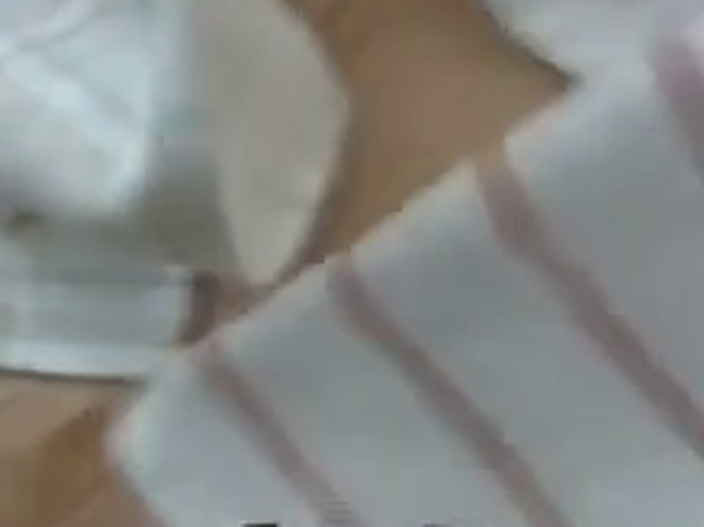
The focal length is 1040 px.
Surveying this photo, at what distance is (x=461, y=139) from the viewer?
0.764ft

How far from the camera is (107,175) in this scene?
20.2 centimetres

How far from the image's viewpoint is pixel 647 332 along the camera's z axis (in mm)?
208

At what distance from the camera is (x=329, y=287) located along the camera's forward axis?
23.9 centimetres

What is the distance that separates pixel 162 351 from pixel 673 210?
0.121 m

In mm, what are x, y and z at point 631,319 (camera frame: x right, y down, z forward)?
(54, 12, 210)

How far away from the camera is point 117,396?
25.8cm

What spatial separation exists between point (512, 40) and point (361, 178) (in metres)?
0.043

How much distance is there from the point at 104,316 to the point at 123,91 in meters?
0.074

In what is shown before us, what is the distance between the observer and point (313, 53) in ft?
0.745

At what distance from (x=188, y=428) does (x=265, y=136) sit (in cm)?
7.6

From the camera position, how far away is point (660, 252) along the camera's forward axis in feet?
0.690

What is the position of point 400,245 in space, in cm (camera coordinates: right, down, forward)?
(1.0, -0.3, 23.3)

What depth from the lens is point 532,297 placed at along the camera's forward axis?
21.9 cm

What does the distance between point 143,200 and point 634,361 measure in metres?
0.100

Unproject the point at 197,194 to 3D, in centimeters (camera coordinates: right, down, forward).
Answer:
(-3.0, -1.3, 20.3)

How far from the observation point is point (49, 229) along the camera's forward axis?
0.266 metres

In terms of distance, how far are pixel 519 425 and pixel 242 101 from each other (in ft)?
0.283
